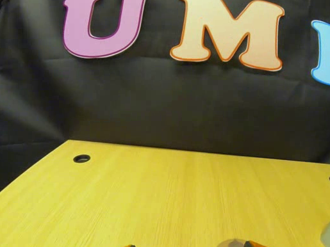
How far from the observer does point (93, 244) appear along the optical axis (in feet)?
0.887

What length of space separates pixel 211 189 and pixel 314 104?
492 millimetres

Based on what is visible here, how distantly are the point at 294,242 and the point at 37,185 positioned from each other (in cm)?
59.4

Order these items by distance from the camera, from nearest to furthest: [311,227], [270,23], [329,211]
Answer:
[311,227], [329,211], [270,23]

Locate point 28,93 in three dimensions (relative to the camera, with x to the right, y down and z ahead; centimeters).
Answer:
(-48.0, -14.7, 60.3)

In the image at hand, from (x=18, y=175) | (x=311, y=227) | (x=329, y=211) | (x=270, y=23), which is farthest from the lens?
(x=18, y=175)

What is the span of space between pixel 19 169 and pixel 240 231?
77.4 cm

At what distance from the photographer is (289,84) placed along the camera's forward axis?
564 mm

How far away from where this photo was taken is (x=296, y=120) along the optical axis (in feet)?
1.934

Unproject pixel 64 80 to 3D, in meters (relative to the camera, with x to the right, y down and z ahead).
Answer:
(-0.336, -0.177, 0.620)

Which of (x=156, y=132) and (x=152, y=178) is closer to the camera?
(x=152, y=178)

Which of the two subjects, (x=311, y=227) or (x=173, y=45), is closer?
(x=311, y=227)

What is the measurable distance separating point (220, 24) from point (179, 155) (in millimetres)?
483

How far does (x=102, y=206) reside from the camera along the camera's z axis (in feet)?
1.221

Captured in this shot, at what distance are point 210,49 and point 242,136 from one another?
1.073ft

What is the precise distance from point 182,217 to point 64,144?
512 millimetres

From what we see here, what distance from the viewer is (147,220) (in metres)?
0.343

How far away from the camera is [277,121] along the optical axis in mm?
601

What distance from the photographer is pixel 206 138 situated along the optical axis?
2.123 feet

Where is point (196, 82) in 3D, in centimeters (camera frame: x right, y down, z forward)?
(9.0, -14.0, 59.9)

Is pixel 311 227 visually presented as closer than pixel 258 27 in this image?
Yes

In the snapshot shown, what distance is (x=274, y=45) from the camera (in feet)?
1.771

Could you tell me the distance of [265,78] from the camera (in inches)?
22.50
